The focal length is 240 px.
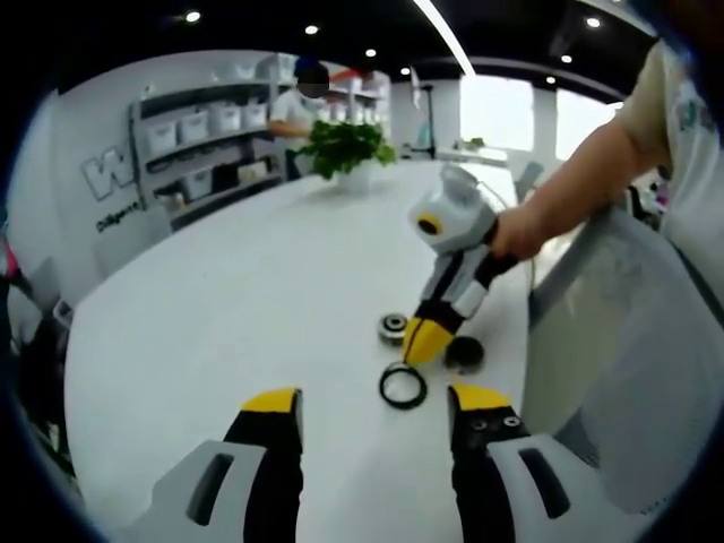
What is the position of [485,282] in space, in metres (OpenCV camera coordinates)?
(0.109, 0.004, 0.208)

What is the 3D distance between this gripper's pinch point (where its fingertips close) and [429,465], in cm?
11.2

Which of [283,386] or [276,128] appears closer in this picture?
[283,386]

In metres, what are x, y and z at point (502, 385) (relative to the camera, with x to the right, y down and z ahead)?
(0.138, 0.111, 0.205)

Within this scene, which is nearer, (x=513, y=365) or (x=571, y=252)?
(x=513, y=365)

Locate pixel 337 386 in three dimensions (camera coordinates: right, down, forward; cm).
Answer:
(-3.3, 11.0, 22.6)

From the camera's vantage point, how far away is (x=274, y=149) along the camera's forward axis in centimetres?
253.6

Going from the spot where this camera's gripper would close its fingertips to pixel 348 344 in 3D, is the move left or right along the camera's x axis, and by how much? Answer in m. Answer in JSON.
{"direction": "left", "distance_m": 0.028}

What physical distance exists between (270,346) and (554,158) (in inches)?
226.32

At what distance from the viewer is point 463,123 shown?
4.104 metres

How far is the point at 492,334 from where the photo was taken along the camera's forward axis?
0.265 meters

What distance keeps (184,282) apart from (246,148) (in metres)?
2.579

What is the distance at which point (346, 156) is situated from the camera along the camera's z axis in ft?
2.528

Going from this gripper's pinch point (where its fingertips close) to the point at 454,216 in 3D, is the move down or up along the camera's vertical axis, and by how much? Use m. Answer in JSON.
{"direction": "up", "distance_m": 0.116}

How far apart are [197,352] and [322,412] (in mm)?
206

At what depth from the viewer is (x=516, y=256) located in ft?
0.757

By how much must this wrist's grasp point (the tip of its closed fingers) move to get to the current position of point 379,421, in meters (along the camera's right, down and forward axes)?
(0.005, 0.072, 0.075)

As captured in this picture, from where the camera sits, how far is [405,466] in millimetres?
152

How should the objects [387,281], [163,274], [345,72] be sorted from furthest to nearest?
[345,72] → [163,274] → [387,281]

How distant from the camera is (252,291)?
0.375 m

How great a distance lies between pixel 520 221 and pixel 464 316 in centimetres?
12.5

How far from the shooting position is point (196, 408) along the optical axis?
0.189 meters

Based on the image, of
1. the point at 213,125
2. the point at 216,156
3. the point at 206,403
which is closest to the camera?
the point at 206,403

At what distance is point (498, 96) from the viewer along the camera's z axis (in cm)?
341.2

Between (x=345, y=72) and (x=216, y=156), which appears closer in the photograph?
(x=216, y=156)

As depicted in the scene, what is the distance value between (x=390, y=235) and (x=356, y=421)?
0.398m

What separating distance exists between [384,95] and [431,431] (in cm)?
494.1
